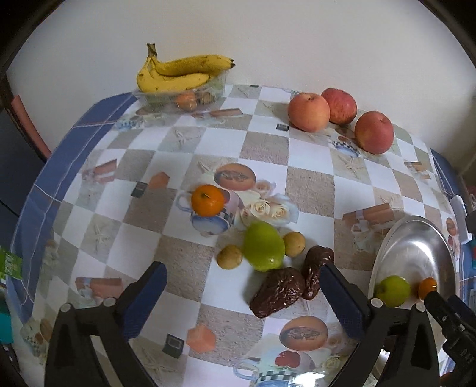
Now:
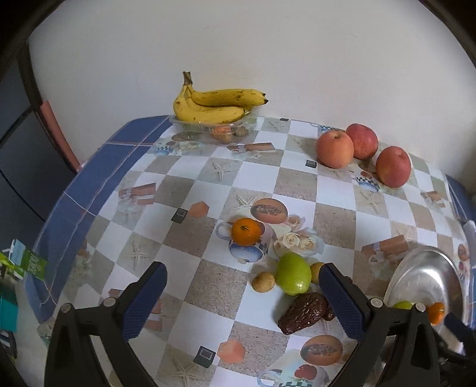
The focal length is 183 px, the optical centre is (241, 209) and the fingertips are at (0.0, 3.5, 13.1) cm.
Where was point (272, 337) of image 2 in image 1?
[245, 321]
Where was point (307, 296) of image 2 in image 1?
[280, 273]
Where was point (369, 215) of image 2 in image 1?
[349, 181]
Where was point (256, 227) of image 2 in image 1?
[219, 195]
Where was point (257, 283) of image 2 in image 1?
[223, 258]
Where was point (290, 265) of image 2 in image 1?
[260, 236]
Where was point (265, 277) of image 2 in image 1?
[232, 251]
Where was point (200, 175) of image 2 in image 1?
[161, 145]
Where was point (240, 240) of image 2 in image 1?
[201, 210]
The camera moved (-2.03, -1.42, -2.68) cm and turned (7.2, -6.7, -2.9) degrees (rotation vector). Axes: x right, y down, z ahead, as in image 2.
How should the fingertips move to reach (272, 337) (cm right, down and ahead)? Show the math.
Match in image 1: (245, 321)
Lens distortion: too large to triangulate
Depth: about 17.0 cm
Right of the camera: about 3.6 cm
Down from the camera: about 14.7 cm
From the fingertips = (right, down, depth) - fingertips = (3.6, 14.7, 17.0) - (0.0, 3.5, 13.1) = (3.6, 11.2, 3.9) cm
Would the fingertips close on that exact spot? no
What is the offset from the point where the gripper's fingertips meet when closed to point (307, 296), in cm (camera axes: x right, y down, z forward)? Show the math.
Match in image 1: (280, 273)
Lens distortion: too large to triangulate
Depth: about 16.9 cm
Right of the camera: about 7.0 cm
Down from the camera: about 9.3 cm
From the fingertips = (right, down, depth) - fingertips = (7.0, 9.3, 16.9) - (0.0, 3.5, 13.1) = (7.0, 5.8, 3.8) cm
Would the fingertips close on that exact spot? no
